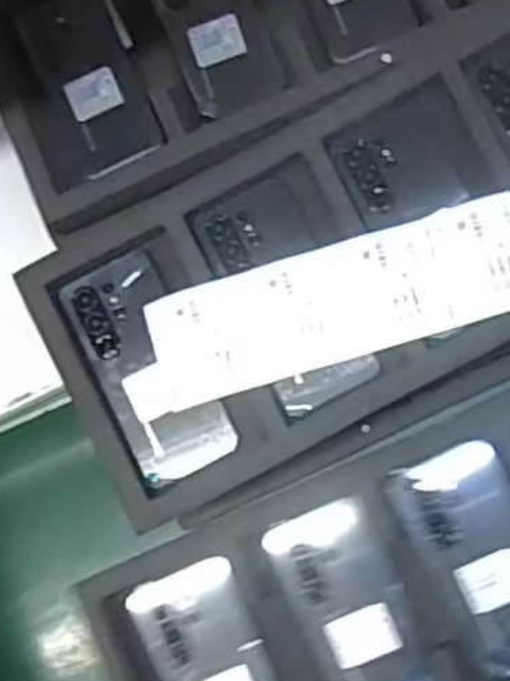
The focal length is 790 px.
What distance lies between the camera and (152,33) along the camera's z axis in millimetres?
695

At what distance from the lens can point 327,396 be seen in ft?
1.902

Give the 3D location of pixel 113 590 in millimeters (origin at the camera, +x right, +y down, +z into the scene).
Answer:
(-109, 194, 600)

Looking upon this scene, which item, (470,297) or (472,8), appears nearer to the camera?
(470,297)

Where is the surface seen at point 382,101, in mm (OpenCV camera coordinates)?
(95, -173, 593)

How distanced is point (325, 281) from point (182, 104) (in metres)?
0.208

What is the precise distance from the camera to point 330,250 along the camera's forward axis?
581 millimetres

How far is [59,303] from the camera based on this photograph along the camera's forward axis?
1.987 ft

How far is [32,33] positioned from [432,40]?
0.339 metres

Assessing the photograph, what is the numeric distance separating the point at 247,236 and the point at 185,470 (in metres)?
0.182

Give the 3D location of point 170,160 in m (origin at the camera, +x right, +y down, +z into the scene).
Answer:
(-0.066, -0.140, 0.645)

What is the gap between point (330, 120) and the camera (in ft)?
1.953

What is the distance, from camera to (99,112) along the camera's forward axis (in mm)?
685

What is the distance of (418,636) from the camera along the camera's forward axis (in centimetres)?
57.1

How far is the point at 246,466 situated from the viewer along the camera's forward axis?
58.1 cm

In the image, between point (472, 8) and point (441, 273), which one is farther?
point (472, 8)

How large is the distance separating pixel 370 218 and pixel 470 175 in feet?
0.261

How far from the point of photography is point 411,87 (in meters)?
0.590

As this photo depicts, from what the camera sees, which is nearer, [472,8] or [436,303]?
[436,303]

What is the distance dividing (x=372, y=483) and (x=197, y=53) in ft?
1.253

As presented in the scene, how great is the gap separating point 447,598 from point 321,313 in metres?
0.233
